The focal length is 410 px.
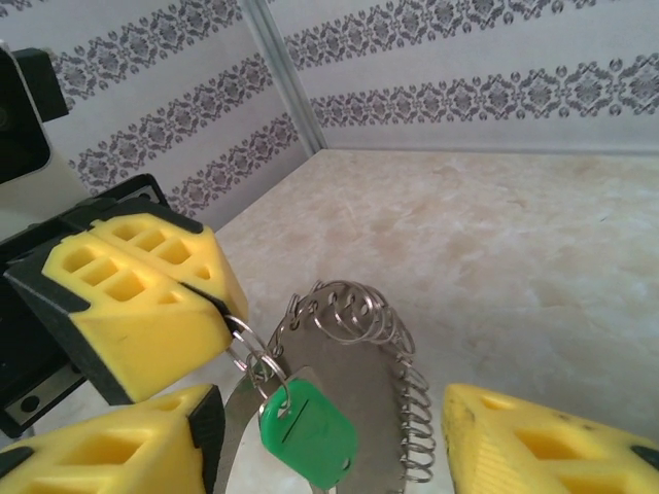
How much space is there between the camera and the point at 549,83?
21.12 inches

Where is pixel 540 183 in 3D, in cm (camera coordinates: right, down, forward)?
(26.9, -8.7, 51.5)

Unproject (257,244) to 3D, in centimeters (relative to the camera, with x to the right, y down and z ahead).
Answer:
(-12.2, -1.2, 68.7)

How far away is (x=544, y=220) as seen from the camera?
0.46 meters

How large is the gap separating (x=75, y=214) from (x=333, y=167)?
0.70 metres

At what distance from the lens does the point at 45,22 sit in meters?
0.60

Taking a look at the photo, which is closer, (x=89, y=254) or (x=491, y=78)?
(x=89, y=254)

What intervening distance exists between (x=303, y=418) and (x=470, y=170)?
56.1cm

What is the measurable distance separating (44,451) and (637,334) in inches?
15.24

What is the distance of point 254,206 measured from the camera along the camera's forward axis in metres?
0.82

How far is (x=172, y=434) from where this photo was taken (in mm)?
68

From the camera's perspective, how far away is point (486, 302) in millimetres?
403

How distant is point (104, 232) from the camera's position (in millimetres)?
137

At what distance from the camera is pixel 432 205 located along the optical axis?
1.880ft

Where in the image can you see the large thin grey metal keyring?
[355,381]

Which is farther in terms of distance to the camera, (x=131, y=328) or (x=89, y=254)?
(x=89, y=254)

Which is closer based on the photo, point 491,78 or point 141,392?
point 141,392

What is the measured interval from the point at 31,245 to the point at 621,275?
43.5 centimetres
